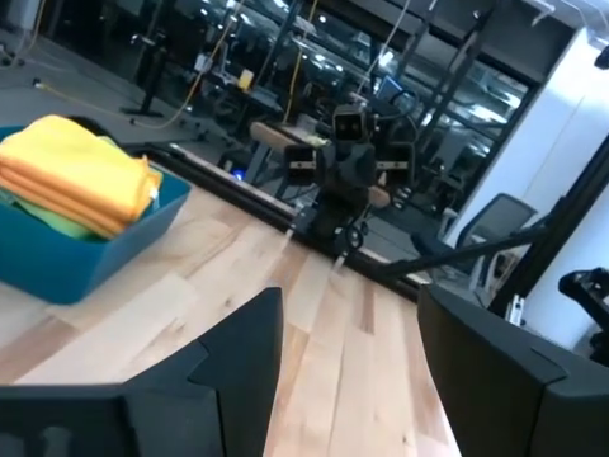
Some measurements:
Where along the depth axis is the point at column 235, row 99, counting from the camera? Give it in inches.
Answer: 151.2
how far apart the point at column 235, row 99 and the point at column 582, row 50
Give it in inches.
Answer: 117.0
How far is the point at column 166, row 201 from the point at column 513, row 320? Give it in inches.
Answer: 23.9
